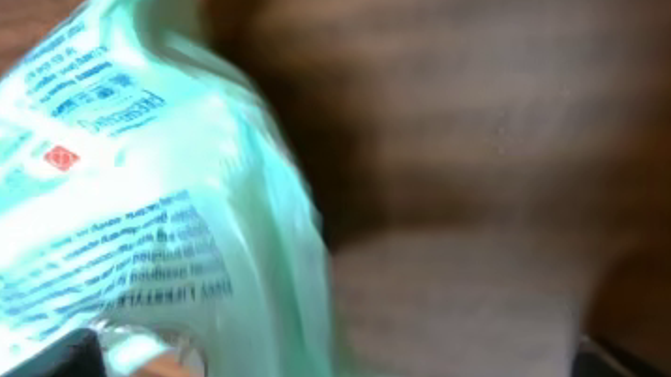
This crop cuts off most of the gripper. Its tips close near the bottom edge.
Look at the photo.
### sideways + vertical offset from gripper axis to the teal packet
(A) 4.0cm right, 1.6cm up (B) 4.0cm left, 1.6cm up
(B)

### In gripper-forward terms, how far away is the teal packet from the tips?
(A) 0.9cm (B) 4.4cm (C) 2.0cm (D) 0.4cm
(C)

